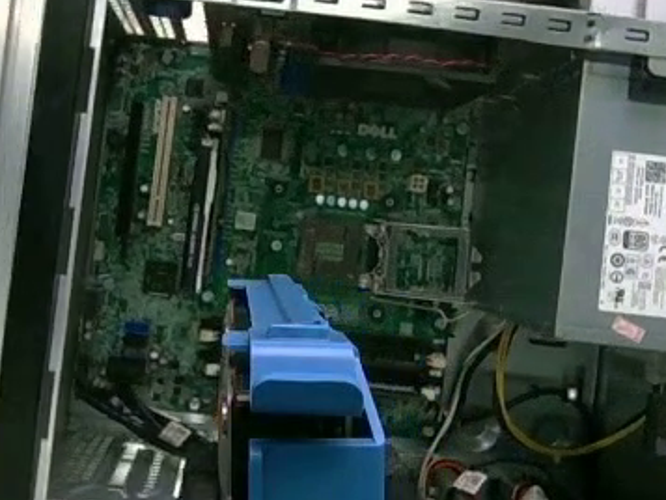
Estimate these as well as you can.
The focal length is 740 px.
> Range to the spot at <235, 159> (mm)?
491 mm.
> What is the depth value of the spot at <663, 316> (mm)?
Roughly 381 mm from the viewpoint.
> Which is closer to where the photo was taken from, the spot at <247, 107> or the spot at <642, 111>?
I'd say the spot at <642, 111>.
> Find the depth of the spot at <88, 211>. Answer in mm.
Roughly 398 mm from the viewpoint.
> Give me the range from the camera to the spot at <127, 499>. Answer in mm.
I'd say 377 mm.
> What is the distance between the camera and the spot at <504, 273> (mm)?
Roughly 445 mm.
